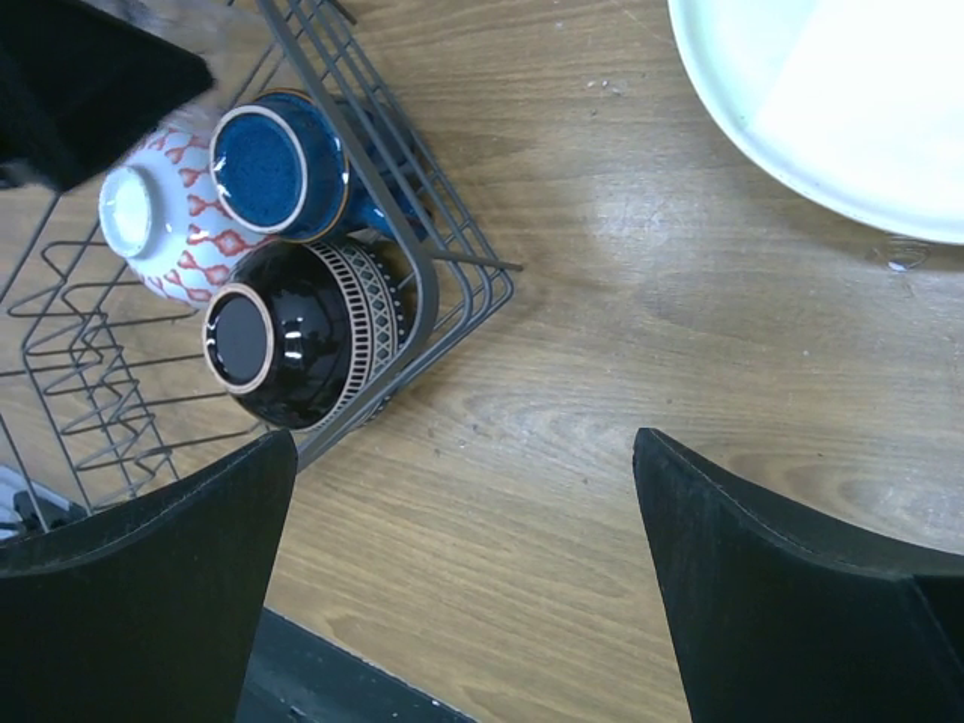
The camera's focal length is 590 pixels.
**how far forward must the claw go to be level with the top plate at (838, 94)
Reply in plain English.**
Looks like 9.8 centimetres.

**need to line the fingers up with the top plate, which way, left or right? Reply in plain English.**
Right, as far as I can tell.

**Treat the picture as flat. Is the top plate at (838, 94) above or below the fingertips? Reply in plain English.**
The top plate at (838, 94) appears above the fingertips in the picture.

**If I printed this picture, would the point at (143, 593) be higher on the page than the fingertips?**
No.

